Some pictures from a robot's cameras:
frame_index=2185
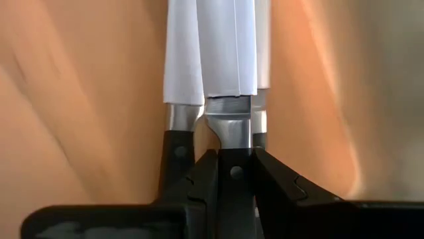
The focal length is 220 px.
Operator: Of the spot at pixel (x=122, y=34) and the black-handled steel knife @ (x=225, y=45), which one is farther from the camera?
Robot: the spot at pixel (x=122, y=34)
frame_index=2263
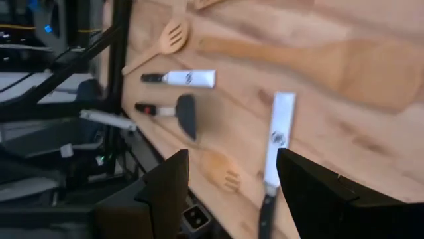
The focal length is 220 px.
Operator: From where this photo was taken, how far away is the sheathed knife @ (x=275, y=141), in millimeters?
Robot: 282 mm
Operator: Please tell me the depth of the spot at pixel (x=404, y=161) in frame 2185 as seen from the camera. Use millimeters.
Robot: 166 mm
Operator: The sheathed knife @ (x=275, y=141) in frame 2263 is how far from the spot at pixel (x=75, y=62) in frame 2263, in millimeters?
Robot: 510 mm
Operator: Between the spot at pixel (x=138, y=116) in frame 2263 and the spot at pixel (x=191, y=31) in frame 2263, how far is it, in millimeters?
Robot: 296 mm
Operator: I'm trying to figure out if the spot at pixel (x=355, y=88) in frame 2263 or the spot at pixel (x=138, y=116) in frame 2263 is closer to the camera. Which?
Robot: the spot at pixel (x=355, y=88) in frame 2263
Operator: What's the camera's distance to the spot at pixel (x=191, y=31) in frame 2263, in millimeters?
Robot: 385 mm
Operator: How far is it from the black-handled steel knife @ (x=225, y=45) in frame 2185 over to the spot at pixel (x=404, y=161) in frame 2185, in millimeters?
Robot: 175 mm
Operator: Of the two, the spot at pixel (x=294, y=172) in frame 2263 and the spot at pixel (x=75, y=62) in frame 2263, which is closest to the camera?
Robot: the spot at pixel (x=294, y=172) in frame 2263
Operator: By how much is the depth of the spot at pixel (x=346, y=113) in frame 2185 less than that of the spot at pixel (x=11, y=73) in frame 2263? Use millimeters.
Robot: 2459 mm
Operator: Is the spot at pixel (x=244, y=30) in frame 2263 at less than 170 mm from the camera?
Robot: no
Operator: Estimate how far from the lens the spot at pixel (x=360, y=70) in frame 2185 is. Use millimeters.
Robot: 147 mm
